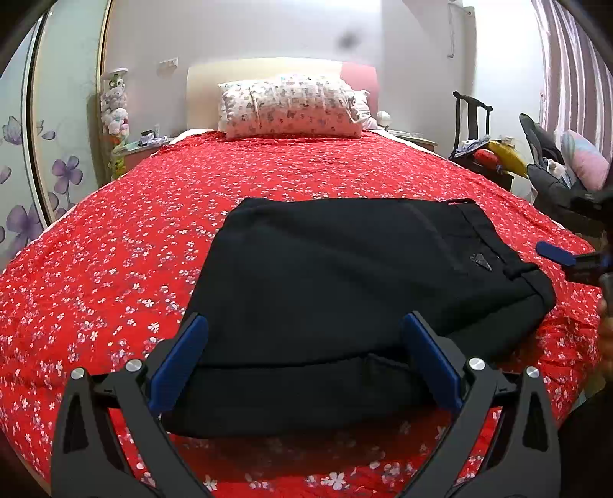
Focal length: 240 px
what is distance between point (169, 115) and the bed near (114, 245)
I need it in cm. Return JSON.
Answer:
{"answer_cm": 180.2}
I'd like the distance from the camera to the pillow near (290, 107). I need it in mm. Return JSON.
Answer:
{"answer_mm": 978}
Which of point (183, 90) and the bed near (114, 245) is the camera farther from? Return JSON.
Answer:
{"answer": "point (183, 90)"}
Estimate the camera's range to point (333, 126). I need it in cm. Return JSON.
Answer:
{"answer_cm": 105.3}
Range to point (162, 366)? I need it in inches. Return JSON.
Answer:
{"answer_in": 2.6}
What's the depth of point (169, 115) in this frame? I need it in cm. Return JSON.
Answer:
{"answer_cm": 143.0}
